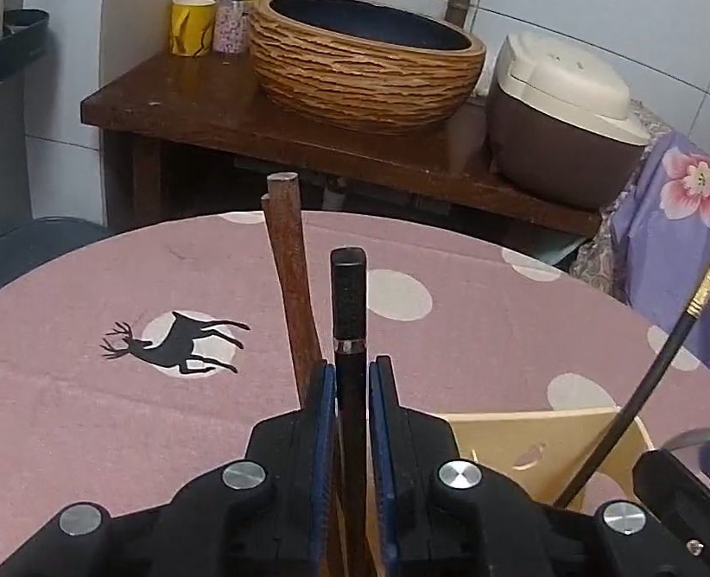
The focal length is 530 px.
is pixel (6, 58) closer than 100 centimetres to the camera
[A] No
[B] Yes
[B]

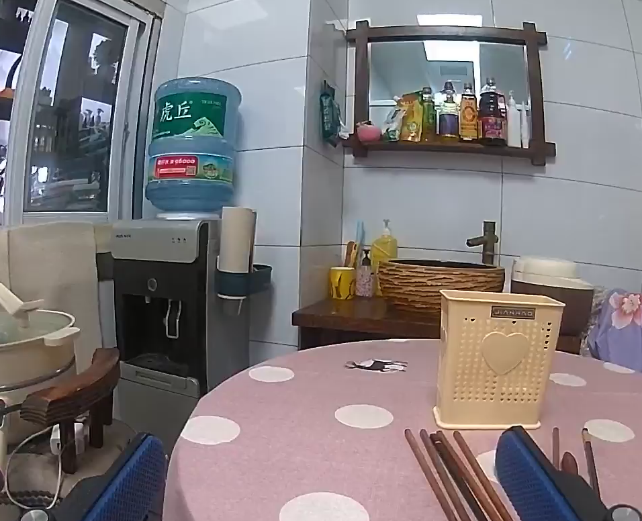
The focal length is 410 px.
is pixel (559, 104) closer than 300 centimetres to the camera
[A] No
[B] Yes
[B]

